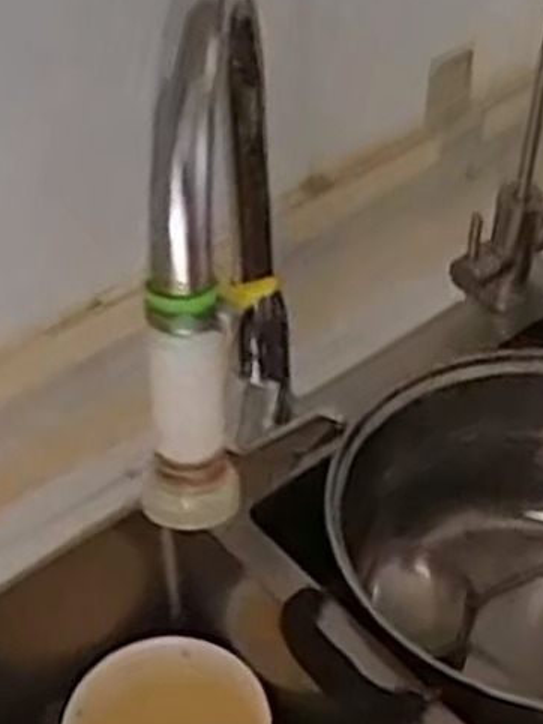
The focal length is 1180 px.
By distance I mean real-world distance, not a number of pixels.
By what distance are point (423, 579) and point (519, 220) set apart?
0.260 m

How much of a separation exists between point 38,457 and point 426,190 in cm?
38.4

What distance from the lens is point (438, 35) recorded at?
993 millimetres

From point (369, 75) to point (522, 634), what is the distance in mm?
502

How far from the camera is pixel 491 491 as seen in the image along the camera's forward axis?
2.834ft

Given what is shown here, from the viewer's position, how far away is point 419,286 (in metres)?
1.022

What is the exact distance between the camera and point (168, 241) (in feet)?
1.462

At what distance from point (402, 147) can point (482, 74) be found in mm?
148

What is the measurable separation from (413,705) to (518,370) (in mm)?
272

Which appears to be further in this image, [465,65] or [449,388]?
[465,65]

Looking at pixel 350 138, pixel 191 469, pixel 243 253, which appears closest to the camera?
pixel 191 469

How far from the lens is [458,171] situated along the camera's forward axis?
0.970 m

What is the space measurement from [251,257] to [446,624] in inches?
12.38

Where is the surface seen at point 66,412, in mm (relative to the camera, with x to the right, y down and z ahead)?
(-139, 34, 800)

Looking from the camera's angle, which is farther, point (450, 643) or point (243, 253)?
point (450, 643)

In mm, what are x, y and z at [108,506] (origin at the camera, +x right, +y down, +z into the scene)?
(-101, 90, 731)

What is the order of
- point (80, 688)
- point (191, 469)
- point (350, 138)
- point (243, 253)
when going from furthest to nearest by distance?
point (350, 138) > point (80, 688) > point (243, 253) > point (191, 469)

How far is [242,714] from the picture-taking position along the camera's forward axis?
2.620 ft

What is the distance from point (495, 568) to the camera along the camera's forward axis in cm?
88.0

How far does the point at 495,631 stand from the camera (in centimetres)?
88.3

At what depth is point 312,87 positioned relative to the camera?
3.595 feet

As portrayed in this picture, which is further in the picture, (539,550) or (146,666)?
(539,550)

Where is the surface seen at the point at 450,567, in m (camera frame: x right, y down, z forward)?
(0.133, 0.152, 0.876)
